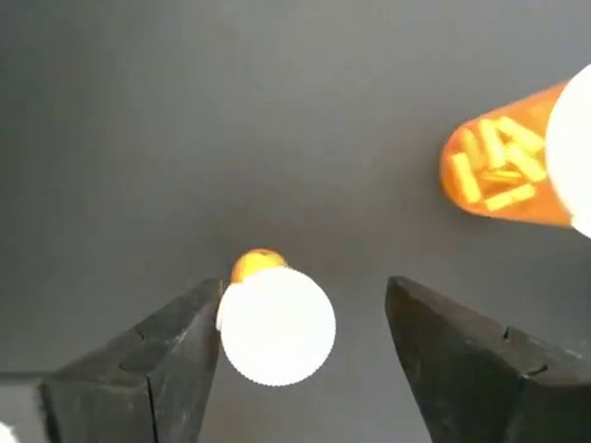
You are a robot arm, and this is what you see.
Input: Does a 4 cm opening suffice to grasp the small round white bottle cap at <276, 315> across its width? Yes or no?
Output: Yes
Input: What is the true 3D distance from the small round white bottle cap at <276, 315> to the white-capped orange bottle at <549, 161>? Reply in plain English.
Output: The Euclidean distance from the small round white bottle cap at <276, 315> to the white-capped orange bottle at <549, 161> measures 7.3 cm.
